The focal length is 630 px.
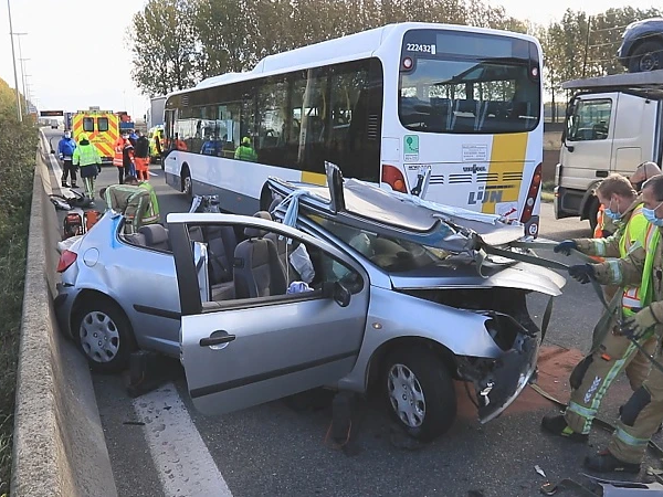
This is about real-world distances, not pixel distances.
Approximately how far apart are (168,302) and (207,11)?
4074cm

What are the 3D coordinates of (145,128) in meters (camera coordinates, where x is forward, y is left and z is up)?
(48.87, 14.50, 9.34)

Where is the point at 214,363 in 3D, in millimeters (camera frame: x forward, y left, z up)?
(3487, 648, -642)

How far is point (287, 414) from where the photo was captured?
434 cm

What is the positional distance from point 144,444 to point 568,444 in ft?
8.72

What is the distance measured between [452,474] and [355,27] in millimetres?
32392

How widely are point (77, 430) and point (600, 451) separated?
306 centimetres

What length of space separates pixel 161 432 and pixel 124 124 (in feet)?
105

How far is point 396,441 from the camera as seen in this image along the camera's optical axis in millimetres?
3855

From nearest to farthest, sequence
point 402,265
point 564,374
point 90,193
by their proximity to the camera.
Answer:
point 402,265 < point 564,374 < point 90,193

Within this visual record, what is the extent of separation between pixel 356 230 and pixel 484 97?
4624mm

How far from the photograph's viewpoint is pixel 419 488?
11.2 feet

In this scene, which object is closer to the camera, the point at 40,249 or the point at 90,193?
the point at 40,249

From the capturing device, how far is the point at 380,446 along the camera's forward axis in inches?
152

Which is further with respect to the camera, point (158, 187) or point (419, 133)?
point (158, 187)

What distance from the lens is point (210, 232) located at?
492 centimetres

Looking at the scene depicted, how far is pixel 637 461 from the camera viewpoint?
3.49 metres

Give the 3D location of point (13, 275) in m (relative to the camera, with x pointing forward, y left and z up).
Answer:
(5.91, 2.99, -0.25)

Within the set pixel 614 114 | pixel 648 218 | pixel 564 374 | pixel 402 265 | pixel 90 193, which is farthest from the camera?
pixel 90 193

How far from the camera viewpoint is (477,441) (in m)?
3.92

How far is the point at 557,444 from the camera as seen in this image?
388cm

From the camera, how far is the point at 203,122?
14458 millimetres

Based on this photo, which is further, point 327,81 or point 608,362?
point 327,81
